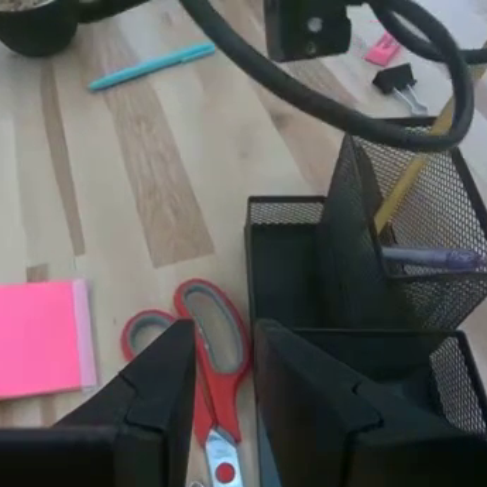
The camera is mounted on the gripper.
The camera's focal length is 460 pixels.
(1) Would the hand remain short of the red-handled scissors following a 20 centimeters forward move along its axis? (Y/N)
Solution: N
(2) Would the hand remain short of the teal pen following a 90 centimeters forward move along its axis? (Y/N)
Solution: N
(3) From the gripper's perspective, how far above or below its aim is the red-handled scissors?
Solution: About 12.6 centimeters down.
(4) Is the teal pen higher or lower than the gripper's aim point in the wrist camera, and by what distance?
Solution: You need 8.8 centimeters up.
